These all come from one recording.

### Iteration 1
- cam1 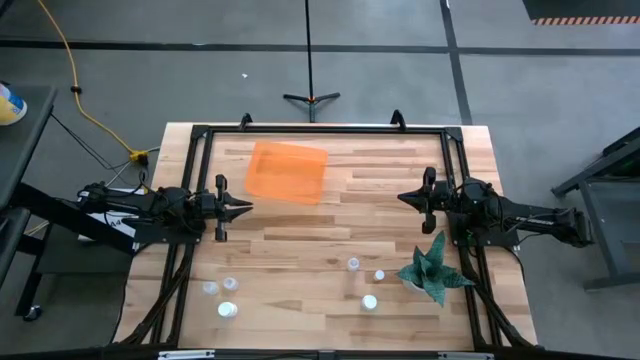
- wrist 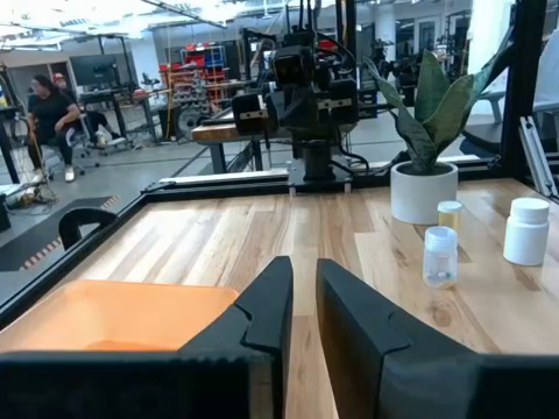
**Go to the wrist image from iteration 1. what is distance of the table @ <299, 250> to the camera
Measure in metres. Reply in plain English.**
0.55 m, roughly.

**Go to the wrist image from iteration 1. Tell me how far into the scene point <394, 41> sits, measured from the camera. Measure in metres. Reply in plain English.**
4.05 m from the camera.


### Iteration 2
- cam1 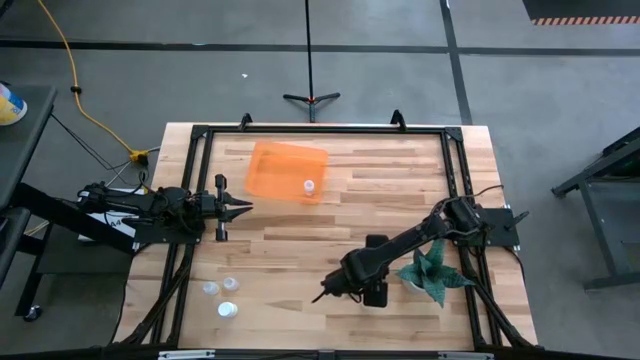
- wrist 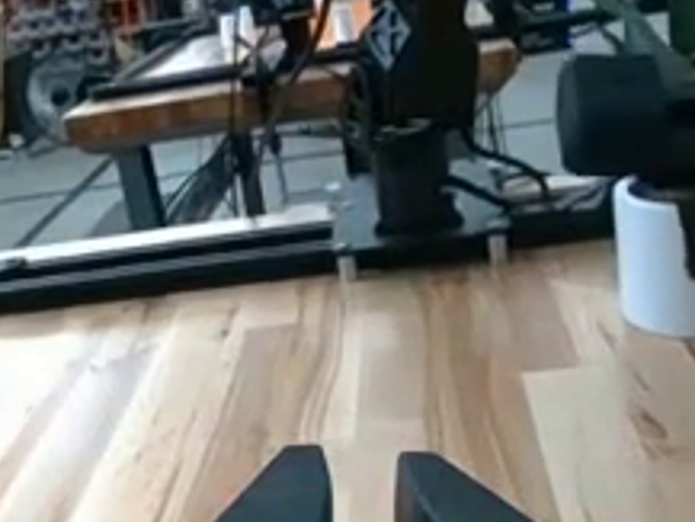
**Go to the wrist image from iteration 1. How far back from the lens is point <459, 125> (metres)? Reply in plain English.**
It's roughly 0.52 m from the lens.


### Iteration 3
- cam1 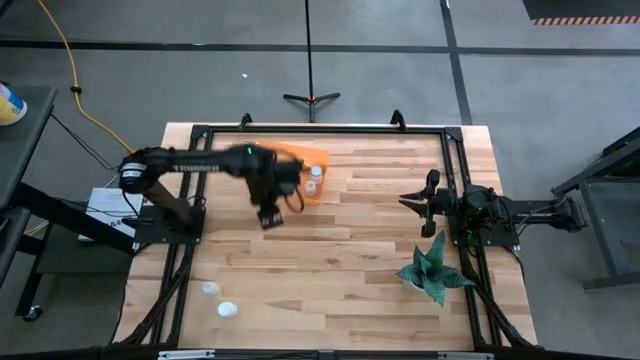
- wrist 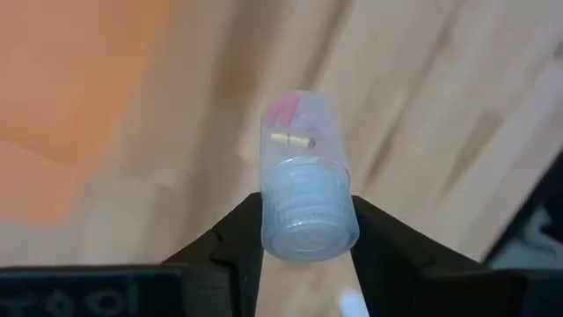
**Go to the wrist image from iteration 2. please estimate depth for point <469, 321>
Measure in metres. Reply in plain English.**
0.67 m, roughly.

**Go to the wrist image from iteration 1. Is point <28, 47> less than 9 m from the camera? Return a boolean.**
true

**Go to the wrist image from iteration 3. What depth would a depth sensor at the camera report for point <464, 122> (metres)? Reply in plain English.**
Roughly 0.30 m from the viewpoint.

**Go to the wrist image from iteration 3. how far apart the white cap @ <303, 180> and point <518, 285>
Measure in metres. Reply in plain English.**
About 0.06 m apart.

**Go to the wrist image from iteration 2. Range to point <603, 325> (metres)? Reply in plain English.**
Around 0.63 m.

